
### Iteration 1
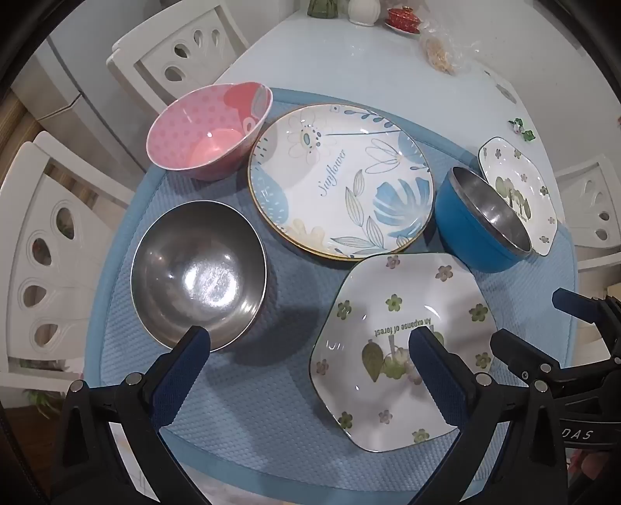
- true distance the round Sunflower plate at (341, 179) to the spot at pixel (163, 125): 229 millimetres.

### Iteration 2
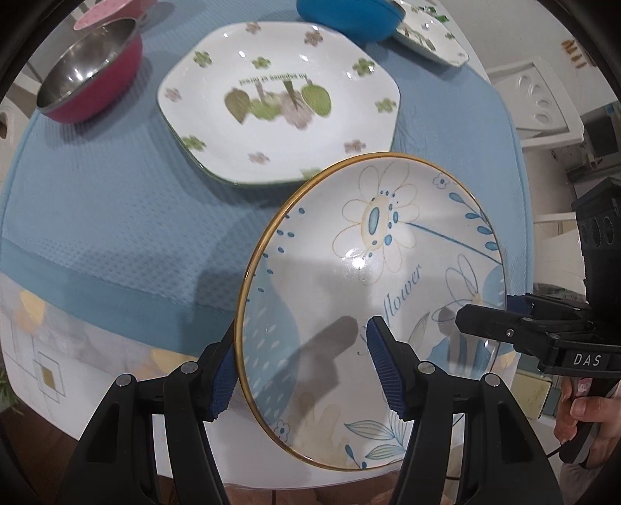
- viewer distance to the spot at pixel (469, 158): 234 millimetres.
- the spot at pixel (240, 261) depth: 161 millimetres.

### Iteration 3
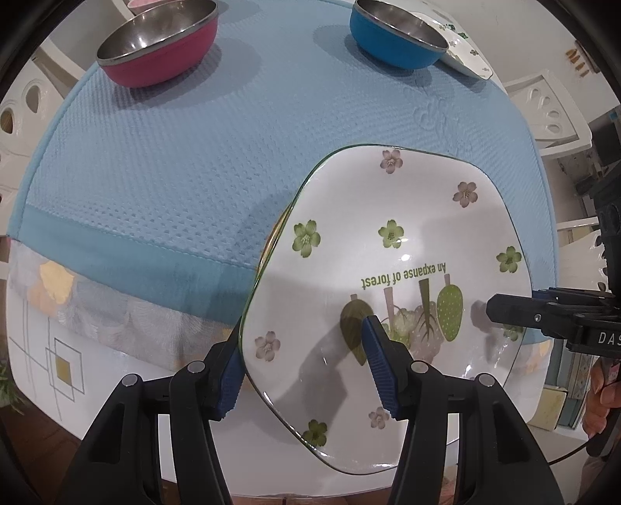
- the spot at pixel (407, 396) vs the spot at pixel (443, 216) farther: The spot at pixel (443, 216).
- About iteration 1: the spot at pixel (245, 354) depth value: 215 millimetres.
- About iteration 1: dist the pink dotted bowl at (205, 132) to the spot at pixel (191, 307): 223 millimetres.
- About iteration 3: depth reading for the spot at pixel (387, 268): 134 millimetres.
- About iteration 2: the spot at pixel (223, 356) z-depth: 85 millimetres.
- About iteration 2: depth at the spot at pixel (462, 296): 155 millimetres.
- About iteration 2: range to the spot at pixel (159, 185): 150 millimetres.
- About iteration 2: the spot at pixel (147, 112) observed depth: 147 millimetres.
